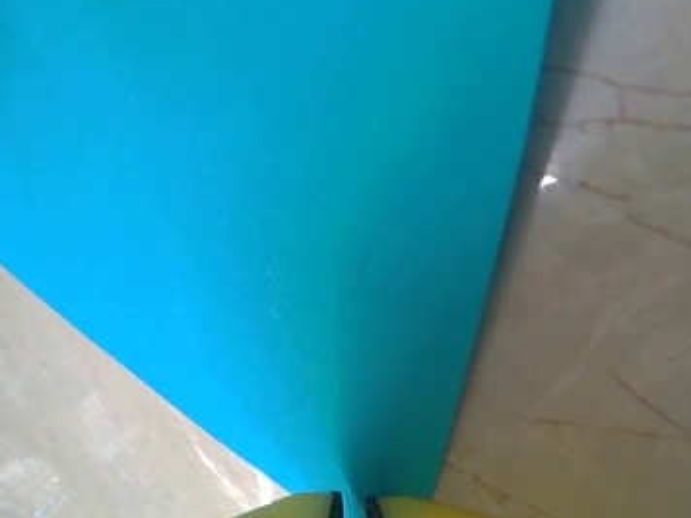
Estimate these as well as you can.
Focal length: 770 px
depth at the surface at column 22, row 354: 150 mm
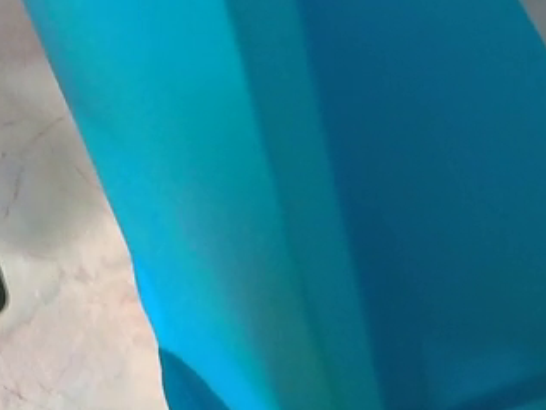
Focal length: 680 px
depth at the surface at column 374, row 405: 115 mm
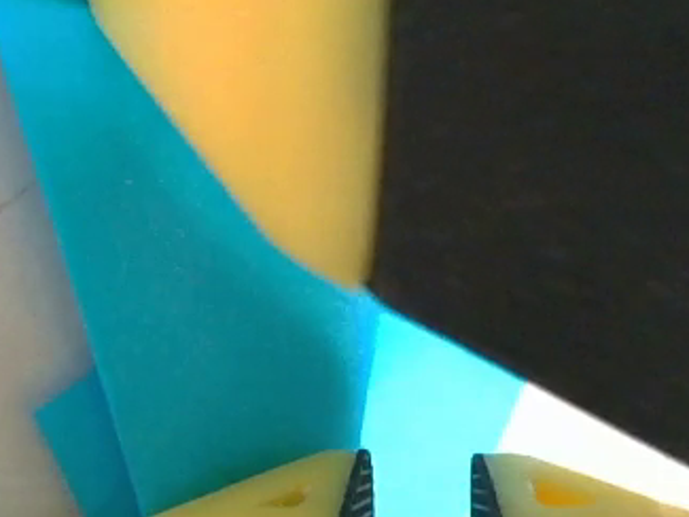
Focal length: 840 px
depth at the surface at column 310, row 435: 93 mm
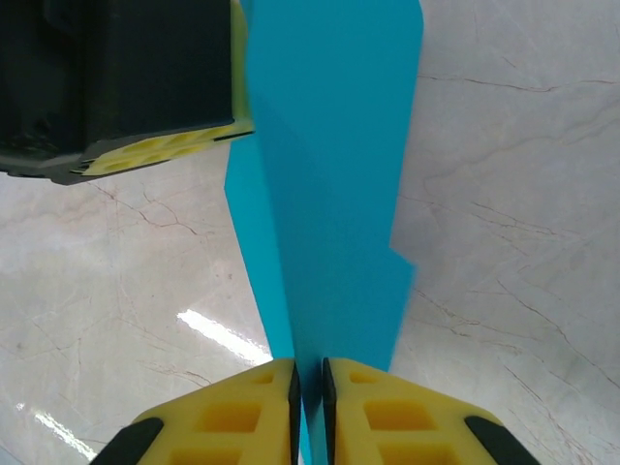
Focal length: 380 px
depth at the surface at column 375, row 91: 158 mm
